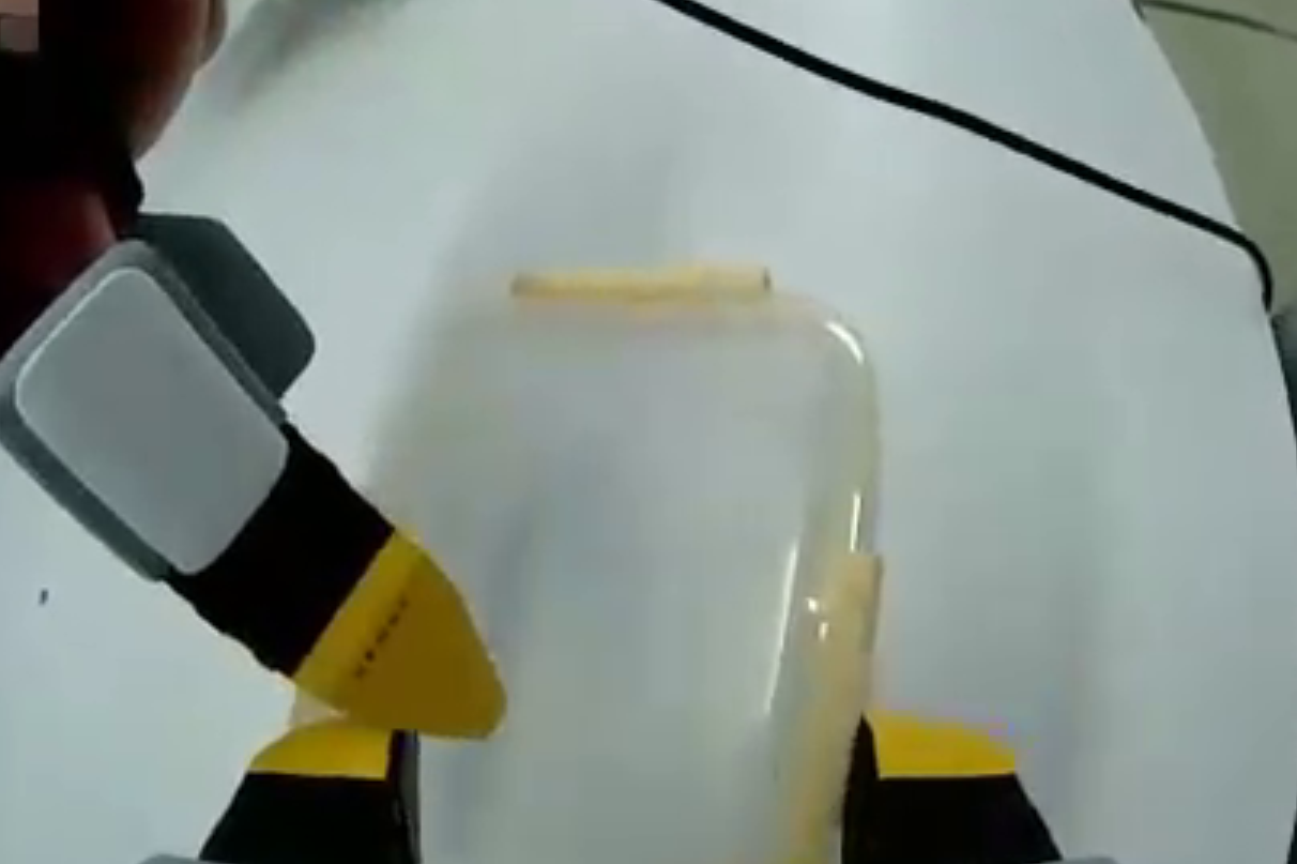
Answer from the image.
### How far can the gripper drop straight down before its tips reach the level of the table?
6.5 cm

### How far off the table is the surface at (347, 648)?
12.8 cm

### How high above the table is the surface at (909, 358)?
0.0 cm

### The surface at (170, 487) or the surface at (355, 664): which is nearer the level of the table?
the surface at (355, 664)

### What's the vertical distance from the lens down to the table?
19.3 cm

